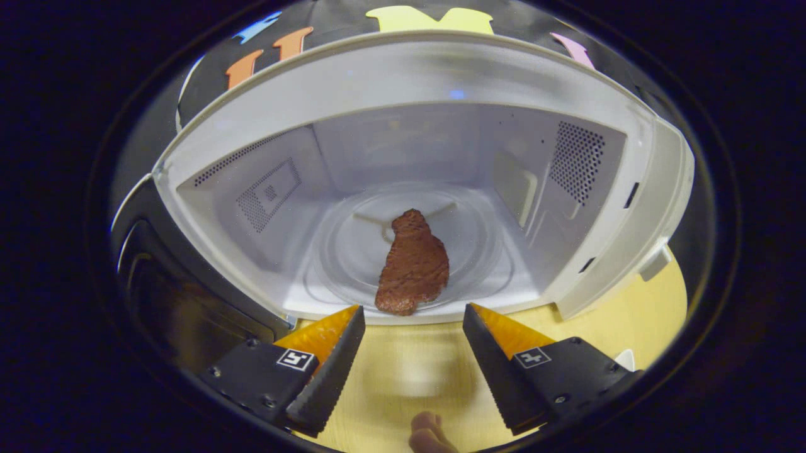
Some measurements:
Edge to edge, the food at (412, 284) spans seven centimetres.
